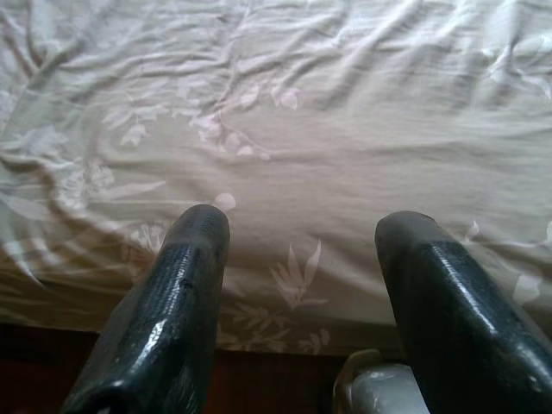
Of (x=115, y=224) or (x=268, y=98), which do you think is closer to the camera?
(x=115, y=224)

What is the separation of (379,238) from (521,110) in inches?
14.48

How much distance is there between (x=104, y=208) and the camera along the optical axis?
34.5 cm

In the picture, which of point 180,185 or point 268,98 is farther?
point 268,98

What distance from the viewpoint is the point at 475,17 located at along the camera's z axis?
0.444 meters

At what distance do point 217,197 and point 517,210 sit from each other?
0.908ft

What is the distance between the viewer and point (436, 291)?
6.7 centimetres

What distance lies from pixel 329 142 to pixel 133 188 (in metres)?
0.207

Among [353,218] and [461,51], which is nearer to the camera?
[353,218]

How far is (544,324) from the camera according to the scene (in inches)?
11.50

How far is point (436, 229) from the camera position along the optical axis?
0.081 m

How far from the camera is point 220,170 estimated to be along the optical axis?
35.6cm

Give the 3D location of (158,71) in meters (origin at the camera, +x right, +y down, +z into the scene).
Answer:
(-0.147, -0.170, 0.438)

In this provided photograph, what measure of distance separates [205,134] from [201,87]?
0.076 metres

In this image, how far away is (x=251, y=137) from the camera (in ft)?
1.226

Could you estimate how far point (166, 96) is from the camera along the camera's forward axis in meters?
0.416

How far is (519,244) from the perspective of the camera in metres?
0.296

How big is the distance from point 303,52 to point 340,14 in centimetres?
9.4

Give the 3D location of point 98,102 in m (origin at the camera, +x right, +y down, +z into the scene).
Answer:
(-0.211, -0.125, 0.417)

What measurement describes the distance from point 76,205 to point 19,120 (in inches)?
5.84

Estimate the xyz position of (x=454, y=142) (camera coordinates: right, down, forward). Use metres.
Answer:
(0.183, -0.064, 0.349)
